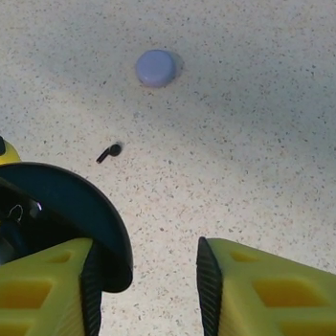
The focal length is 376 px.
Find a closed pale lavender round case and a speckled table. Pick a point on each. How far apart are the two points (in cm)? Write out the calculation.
Closed pale lavender round case: pixel (156, 67), depth ≈ 45.8 cm
Speckled table: pixel (296, 56), depth ≈ 45.6 cm
Offset across the image ≈ 17.1 cm
Depth offset = 45.8 - 45.6 = 0.2 cm
Total distance = √(offset across the image² + depth offset²) = √(17.1² + 0.2²) = 17.1 cm
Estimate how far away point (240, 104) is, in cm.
44.1
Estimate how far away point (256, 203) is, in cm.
39.2
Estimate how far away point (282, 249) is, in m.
0.370
